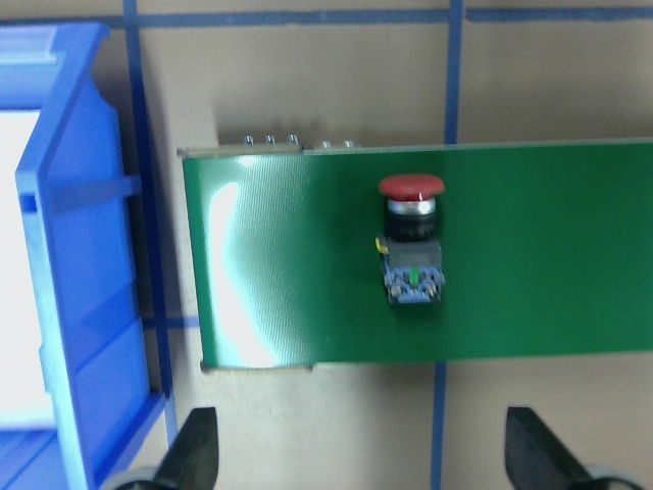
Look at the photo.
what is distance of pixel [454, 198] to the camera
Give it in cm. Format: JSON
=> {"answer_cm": 32.7}
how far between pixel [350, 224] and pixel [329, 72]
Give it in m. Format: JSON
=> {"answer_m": 0.123}
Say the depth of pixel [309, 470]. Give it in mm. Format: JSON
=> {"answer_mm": 445}
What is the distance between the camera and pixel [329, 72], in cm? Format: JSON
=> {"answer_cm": 36.4}
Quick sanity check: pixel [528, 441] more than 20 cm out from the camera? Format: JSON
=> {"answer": false}
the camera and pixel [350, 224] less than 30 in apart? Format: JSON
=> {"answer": true}
